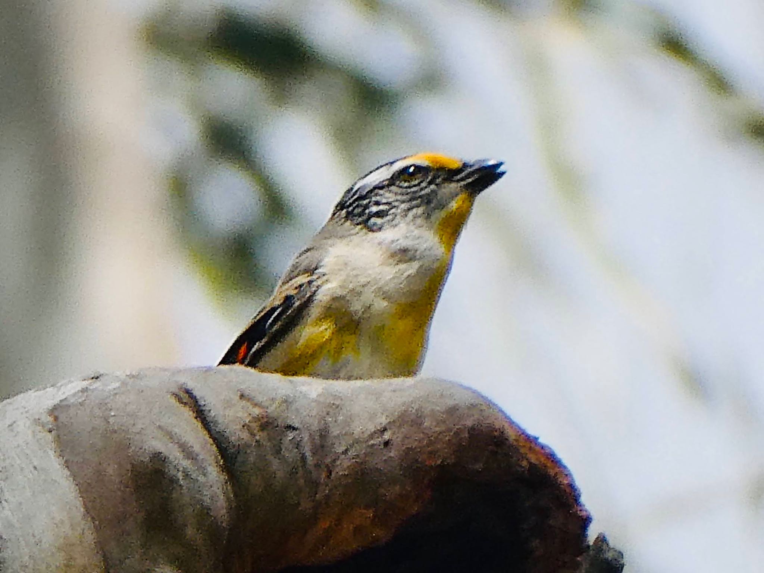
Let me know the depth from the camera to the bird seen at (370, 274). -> From the look of it, the bird seen at (370, 274) is 400 mm from the camera.
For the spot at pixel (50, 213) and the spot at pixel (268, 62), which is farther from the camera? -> Of the spot at pixel (50, 213) and the spot at pixel (268, 62), the one farther from the camera is the spot at pixel (268, 62).
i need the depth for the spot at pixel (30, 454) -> From where the picture was taken, the spot at pixel (30, 454) is about 265 mm away.
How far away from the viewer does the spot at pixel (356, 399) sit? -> The camera sees the spot at pixel (356, 399) at a depth of 294 mm.
